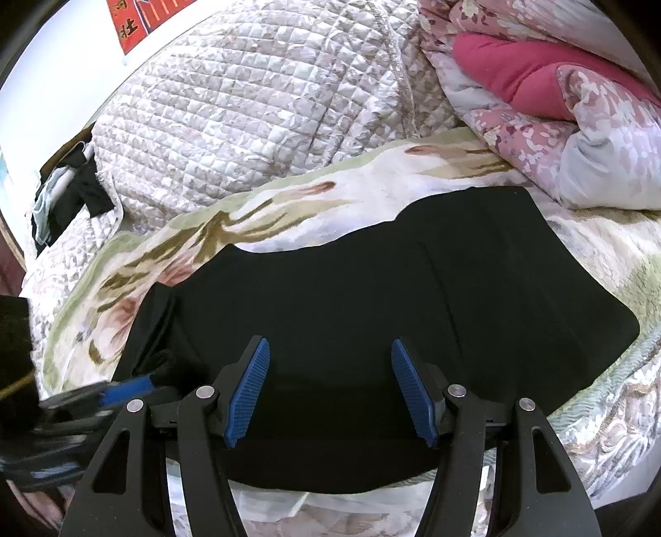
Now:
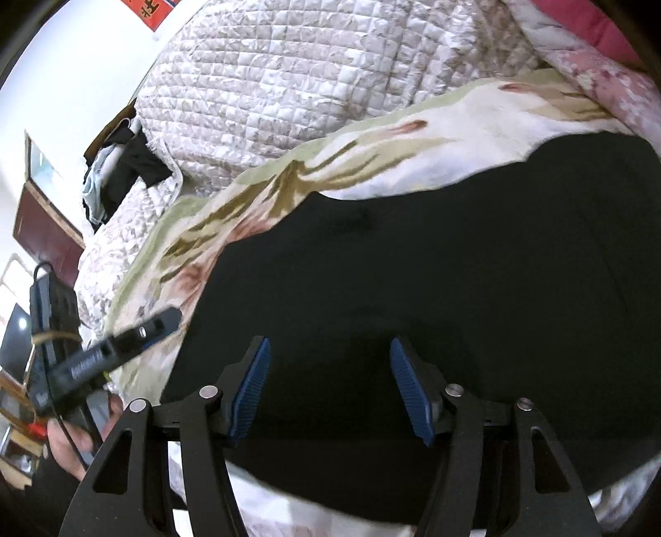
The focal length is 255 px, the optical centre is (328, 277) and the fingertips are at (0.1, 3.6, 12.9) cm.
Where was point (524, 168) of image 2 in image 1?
[390, 226]
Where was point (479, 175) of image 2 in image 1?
[353, 235]
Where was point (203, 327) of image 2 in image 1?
[136, 351]
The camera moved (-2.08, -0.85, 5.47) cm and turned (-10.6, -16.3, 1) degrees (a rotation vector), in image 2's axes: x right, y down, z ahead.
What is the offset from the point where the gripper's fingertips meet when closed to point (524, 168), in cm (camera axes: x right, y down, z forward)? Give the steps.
In image 1: (390, 226)
Lens distortion: too large to triangulate
Depth by eye ≈ 11.8 cm
Right of the camera ≈ 12.7 cm
Down from the camera ≈ -7.1 cm
From the fingertips = (right, down, depth) - fingertips = (12.7, -7.1, 11.8) - (0.1, 3.6, 12.9) = (12.6, -10.7, -1.1) cm
Between the fingers? no
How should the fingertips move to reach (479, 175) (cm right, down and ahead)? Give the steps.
In image 1: (353, 235)
Lens distortion: too large to triangulate
Depth by eye ≈ 14.1 cm
Right of the camera ≈ 10.2 cm
Down from the camera ≈ -6.9 cm
From the fingertips = (right, down, depth) - fingertips = (10.2, -6.9, 14.1) - (0.1, 3.6, 12.9) = (10.1, -10.5, 1.2) cm
Between the fingers? no
